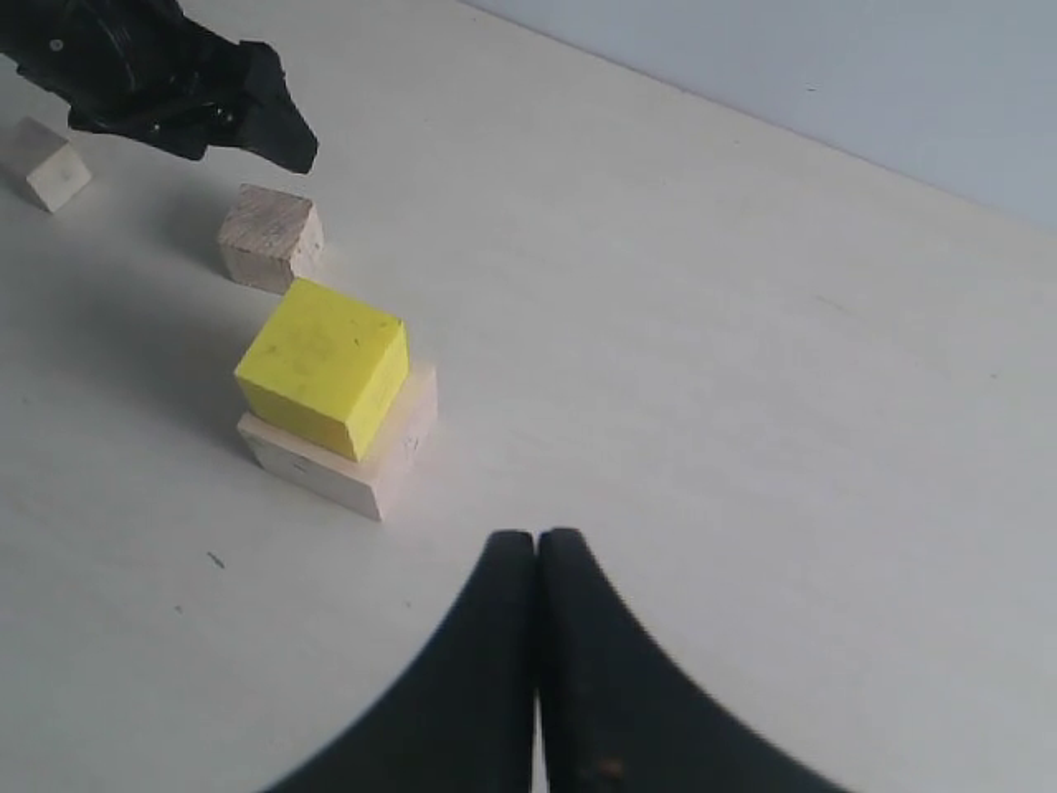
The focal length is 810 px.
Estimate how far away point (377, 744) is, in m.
0.066
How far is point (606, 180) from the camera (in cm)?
63.3
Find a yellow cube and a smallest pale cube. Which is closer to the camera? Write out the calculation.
Yellow cube: pixel (324, 367), depth ≈ 39.5 cm
Smallest pale cube: pixel (270, 238), depth ≈ 53.9 cm
Depths: 39.5 < 53.9
Closer to the camera: yellow cube
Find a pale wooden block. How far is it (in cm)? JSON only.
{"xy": [365, 486], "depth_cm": 44.3}
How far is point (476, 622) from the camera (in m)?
0.088
